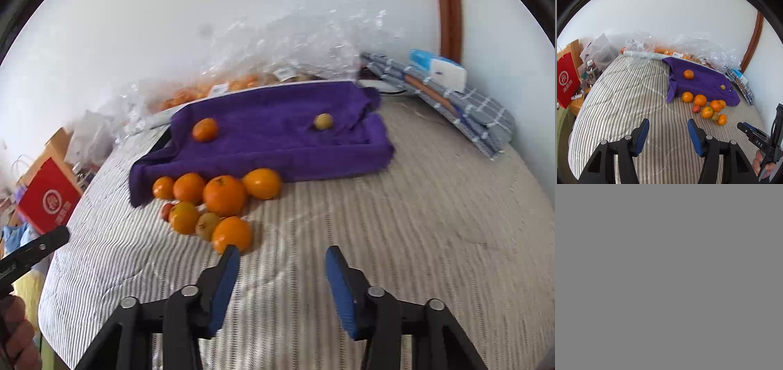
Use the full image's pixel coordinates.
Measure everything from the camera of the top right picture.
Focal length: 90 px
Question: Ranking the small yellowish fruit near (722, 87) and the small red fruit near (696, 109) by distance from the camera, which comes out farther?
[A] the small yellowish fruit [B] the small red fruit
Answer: A

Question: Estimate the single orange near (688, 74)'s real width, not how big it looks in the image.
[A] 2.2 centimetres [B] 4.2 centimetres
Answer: B

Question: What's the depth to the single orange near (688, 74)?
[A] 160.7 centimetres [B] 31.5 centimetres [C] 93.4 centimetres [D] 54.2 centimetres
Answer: B

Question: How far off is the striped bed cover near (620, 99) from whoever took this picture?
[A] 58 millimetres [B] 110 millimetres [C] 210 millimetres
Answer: C

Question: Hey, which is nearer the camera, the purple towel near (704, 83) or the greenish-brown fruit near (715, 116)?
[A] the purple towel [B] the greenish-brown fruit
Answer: B

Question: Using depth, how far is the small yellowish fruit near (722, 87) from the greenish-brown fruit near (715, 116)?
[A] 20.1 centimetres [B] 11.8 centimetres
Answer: A

